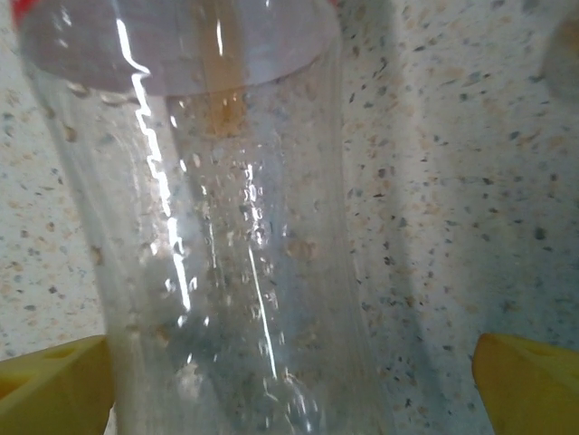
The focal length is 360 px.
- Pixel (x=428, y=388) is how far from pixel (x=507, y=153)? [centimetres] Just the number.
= 7.7
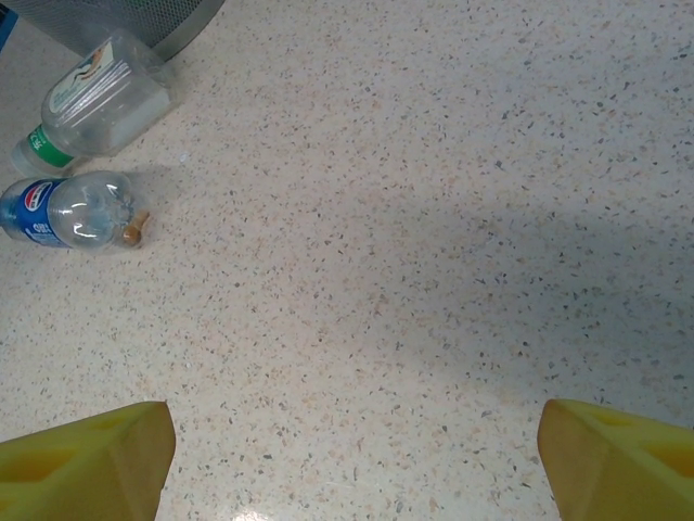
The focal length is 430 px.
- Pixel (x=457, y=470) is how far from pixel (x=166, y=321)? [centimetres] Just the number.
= 21.7
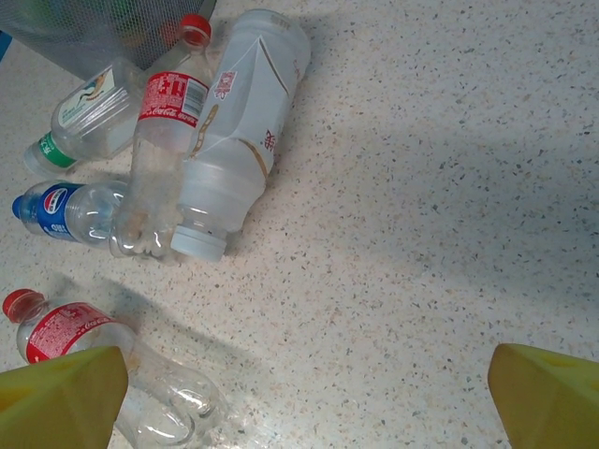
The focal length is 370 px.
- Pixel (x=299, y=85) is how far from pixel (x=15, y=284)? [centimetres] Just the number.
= 38.2
